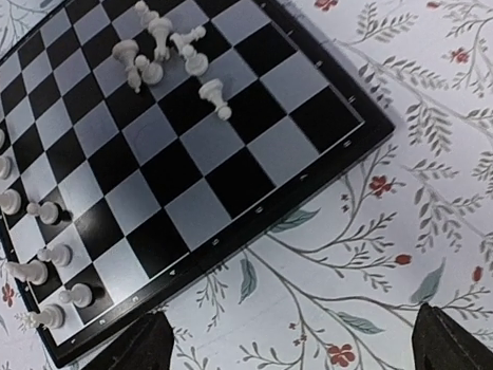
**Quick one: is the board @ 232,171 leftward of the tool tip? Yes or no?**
Yes

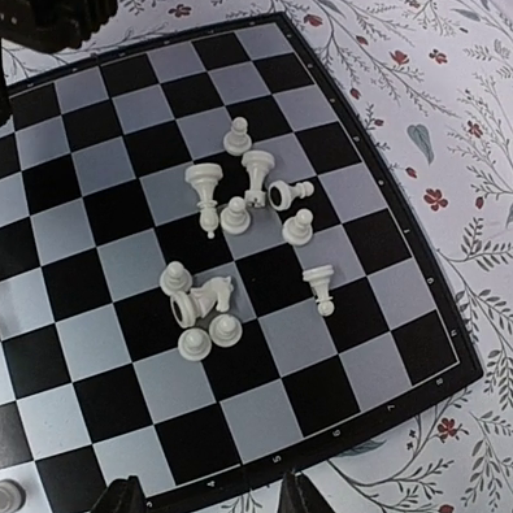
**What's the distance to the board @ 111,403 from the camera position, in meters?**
0.202

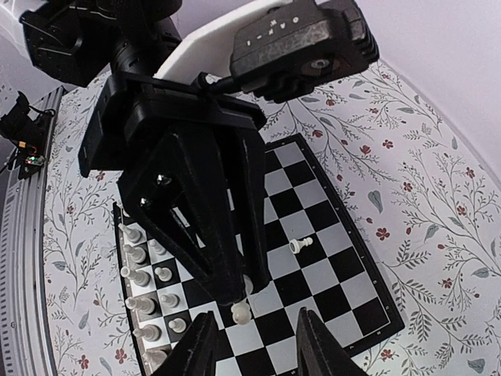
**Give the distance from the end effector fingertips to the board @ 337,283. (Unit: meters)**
0.192

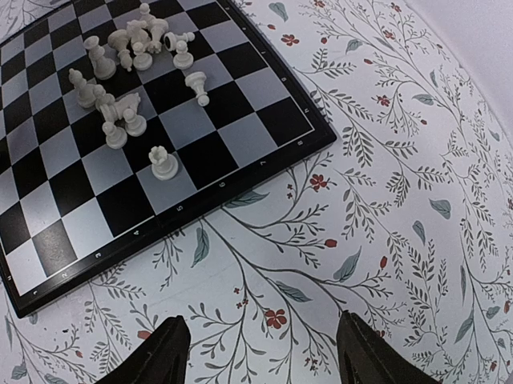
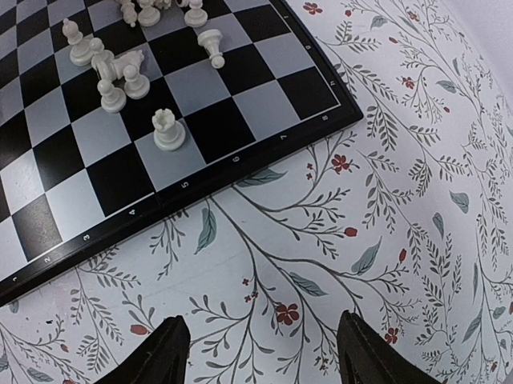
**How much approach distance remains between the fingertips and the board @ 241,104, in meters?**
0.102

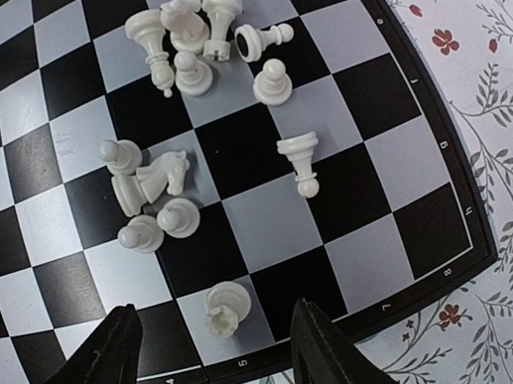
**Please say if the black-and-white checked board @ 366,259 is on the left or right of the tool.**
right

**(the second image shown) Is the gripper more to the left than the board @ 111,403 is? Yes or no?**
No

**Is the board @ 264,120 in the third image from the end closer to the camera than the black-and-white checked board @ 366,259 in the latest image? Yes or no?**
No

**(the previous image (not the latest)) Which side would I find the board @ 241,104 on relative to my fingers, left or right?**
left

